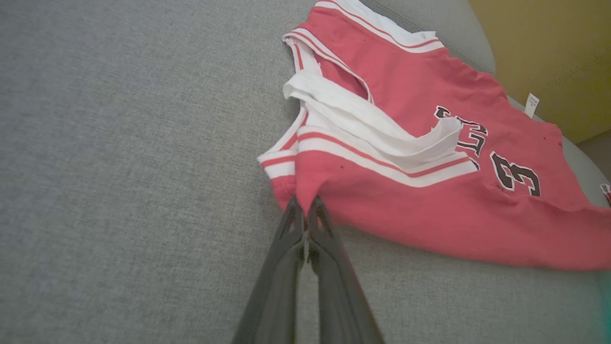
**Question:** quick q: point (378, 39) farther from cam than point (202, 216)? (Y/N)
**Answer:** Y

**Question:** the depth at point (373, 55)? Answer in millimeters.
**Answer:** The camera is 224 mm from point (373, 55).

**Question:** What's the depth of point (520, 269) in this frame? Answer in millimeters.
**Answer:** Maybe 194 mm.

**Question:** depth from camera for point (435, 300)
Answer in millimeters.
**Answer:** Roughly 153 mm from the viewpoint.

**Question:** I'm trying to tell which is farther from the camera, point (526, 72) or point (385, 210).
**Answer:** My answer is point (526, 72).

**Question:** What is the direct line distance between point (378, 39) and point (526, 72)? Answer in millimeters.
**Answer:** The distance is about 570 mm.

